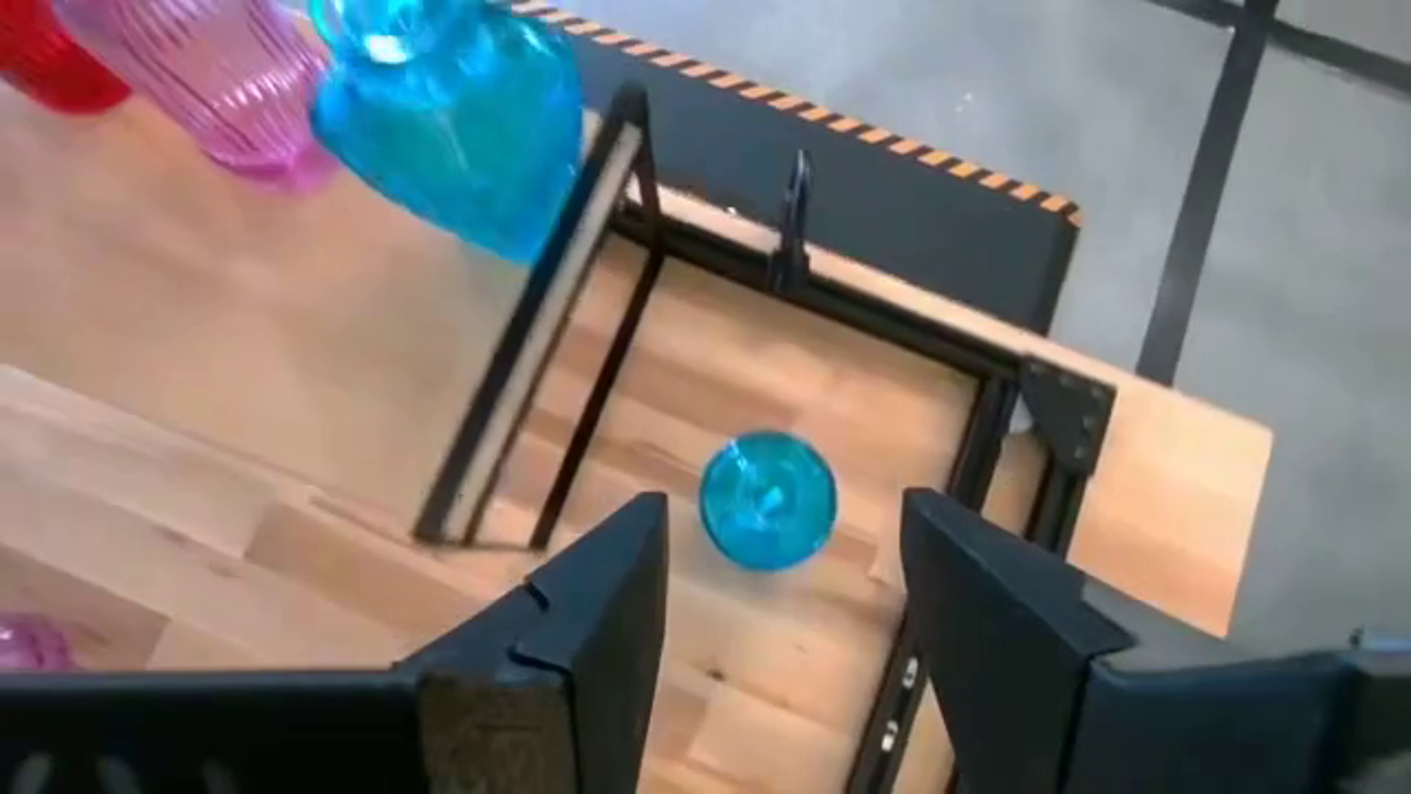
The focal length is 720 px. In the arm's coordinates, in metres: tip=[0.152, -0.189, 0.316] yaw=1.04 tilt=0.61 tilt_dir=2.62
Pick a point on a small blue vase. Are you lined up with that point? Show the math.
Small blue vase: pixel (766, 484)
Going straight down, the gripper lands at: (743, 561)
Gap right in the picture ≈ 0.011 m
Gap up in the picture ≈ 0.038 m
Picture right, in the arm's axes = (cos(yaw), sin(yaw)) = (cos(1.04), sin(1.04)) = (0.506, 0.862)
Picture up, in the arm's axes = (-sin(yaw), cos(yaw)) = (-0.862, 0.506)
Move = gap right × picture right + gap up × picture up = 0.011 × (0.506, 0.862) + 0.038 × (-0.862, 0.506) = (-0.027, 0.029) m
Goal = tip + move = (0.152, -0.189) + (-0.027, 0.029) = (0.125, -0.160) m
Length of the move = √((-0.027)² + 0.029²) = 0.040 m
Lined up (within 0.02 m)? 0.040 ≥ 0.02, so no
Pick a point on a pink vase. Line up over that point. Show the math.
Pink vase: pixel (212, 56)
Going straight down, the gripper lands at: (743, 561)
Gap right in the picture ≈ -0.190 m
Gap up in the picture ≈ 0.166 m
Picture right, in the arm's axes = (cos(yaw), sin(yaw)) = (cos(1.04), sin(1.04)) = (0.506, 0.862)
Picture up, in the arm's axes = (-sin(yaw), cos(yaw)) = (-0.862, 0.506)
Move = gap right × picture right + gap up × picture up = -0.190 × (0.506, 0.862) + 0.166 × (-0.862, 0.506) = (-0.239, -0.080) m
Goal = tip + move = (0.152, -0.189) + (-0.239, -0.080) = (-0.087, -0.269) m
Length of the move = √((-0.239)² + (-0.080)²) = 0.252 m
Already lined up (within 0.02 m)? 0.252 ≥ 0.02, so no
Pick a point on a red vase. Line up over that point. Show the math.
Red vase: pixel (51, 69)
Going straight down, the gripper lands at: (743, 561)
Gap right in the picture ≈ -0.293 m
Gap up in the picture ≈ 0.195 m
Picture right, in the arm's axes = (cos(yaw), sin(yaw)) = (cos(1.04), sin(1.04)) = (0.506, 0.862)
Picture up, in the arm's axes = (-sin(yaw), cos(yaw)) = (-0.862, 0.506)
Move = gap right × picture right + gap up × picture up = -0.293 × (0.506, 0.862) + 0.195 × (-0.862, 0.506) = (-0.316, -0.154) m
Goal = tip + move = (0.152, -0.189) + (-0.316, -0.154) = (-0.164, -0.343) m
Length of the move = √((-0.316)² + (-0.154)²) = 0.352 m
Already lined up (within 0.02 m)? 0.352 ≥ 0.02, so no
